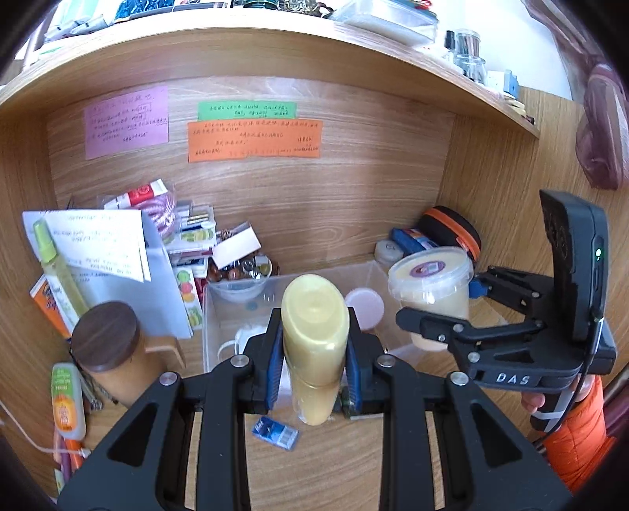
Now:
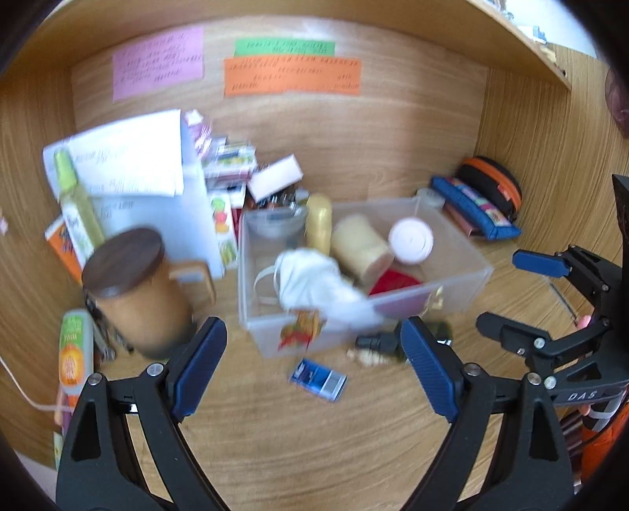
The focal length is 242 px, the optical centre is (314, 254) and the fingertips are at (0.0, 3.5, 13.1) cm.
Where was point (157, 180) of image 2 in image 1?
[127, 267]
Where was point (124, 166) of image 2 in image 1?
[97, 248]
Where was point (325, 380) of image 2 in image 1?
[281, 433]
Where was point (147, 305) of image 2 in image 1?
[129, 377]
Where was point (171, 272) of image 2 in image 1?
[147, 347]
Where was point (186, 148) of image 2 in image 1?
[150, 234]
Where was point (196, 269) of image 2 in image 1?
[168, 344]
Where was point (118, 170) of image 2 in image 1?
[93, 251]
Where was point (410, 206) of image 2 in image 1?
[364, 270]
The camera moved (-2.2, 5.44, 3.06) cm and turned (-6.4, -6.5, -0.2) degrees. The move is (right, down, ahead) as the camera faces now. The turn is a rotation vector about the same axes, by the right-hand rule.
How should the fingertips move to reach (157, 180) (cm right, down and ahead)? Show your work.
Match in image 1: (127, 267)
Lens distortion: too large to triangulate
Estimated depth: about 16.9 cm
Right of the camera: about -13.5 cm
Down from the camera: about -6.4 cm
Offset = (right, down, depth) - fingertips = (-13.5, -6.4, 16.9) - (0.0, 3.5, 13.1) = (-13.5, -9.9, 3.8) cm
Between the fingers? no
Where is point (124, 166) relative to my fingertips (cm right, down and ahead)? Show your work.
Match in image 1: (97, 248)
Lens distortion: too large to triangulate
Estimated depth: about 15.8 cm
Right of the camera: about -17.3 cm
Down from the camera: about -8.0 cm
Offset = (right, down, depth) - fingertips = (-17.3, -8.0, 15.8) - (0.0, 3.5, 13.1) = (-17.3, -11.5, 2.7) cm
Between the fingers? no
